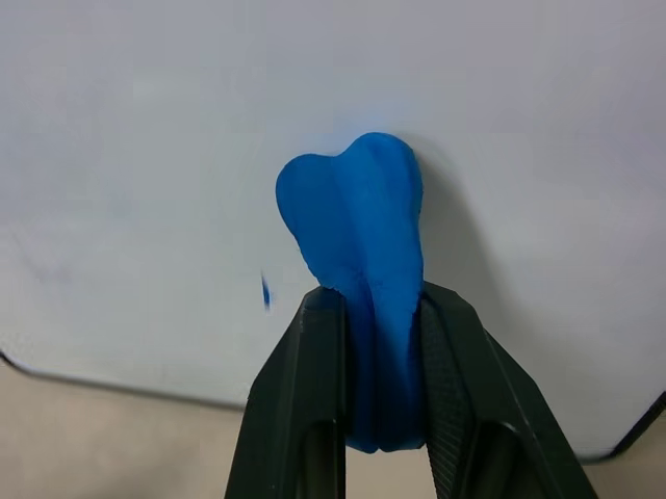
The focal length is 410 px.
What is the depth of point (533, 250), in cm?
10.9
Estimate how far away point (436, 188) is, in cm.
10.7
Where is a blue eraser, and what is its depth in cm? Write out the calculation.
Pixel: (350, 205)
Edge pixels: (339, 155), (423, 441)
Size in pixels = √((423 - 339)² + (441 - 155)²) = 298 px
True size ≈ 6.4 cm
Depth = focal length · true size / size in pixels = 410 · 6.4 / 298 = 8.8 cm
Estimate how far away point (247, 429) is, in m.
0.061
